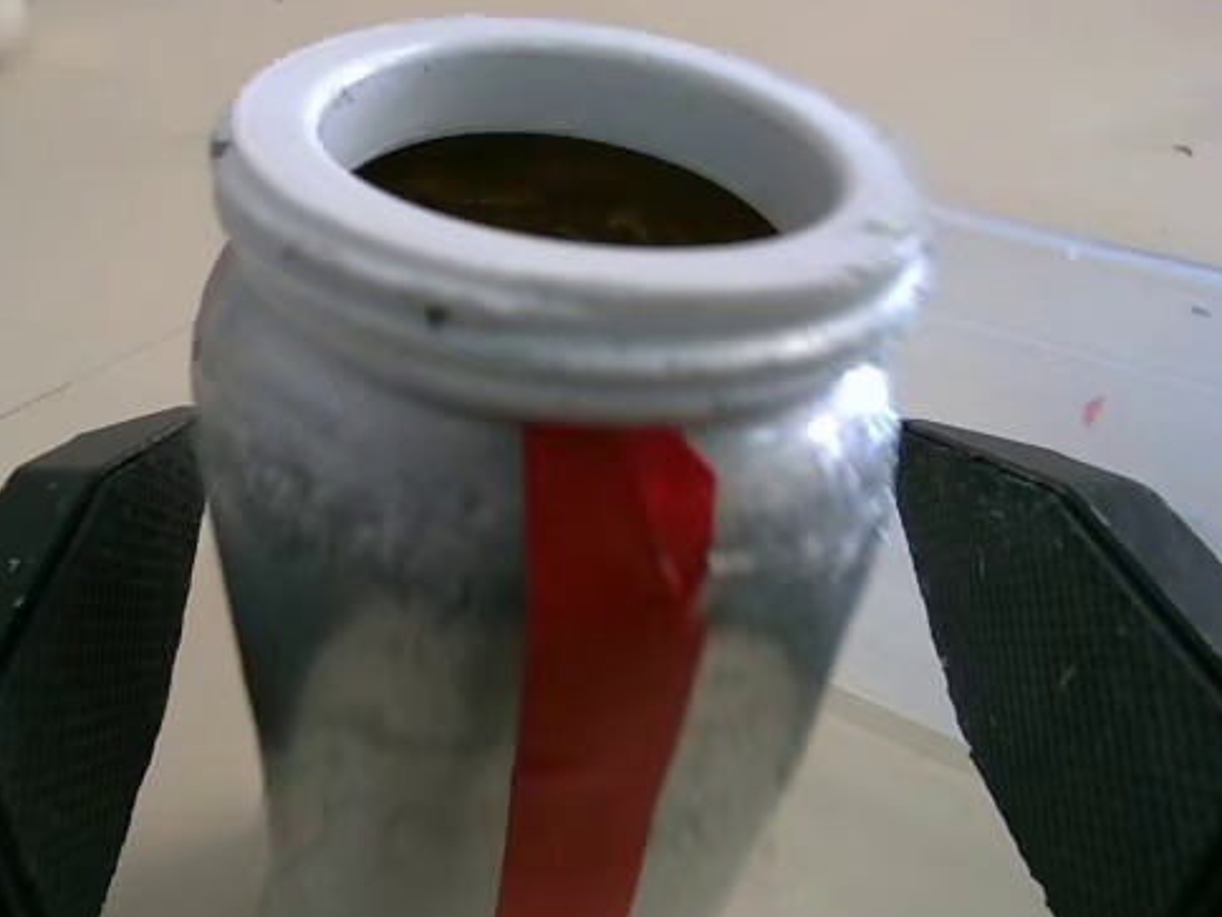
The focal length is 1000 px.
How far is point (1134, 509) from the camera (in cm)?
7.0
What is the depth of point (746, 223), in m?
0.077
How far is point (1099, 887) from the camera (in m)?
0.064
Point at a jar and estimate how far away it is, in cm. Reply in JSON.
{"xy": [511, 493], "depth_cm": 5.8}
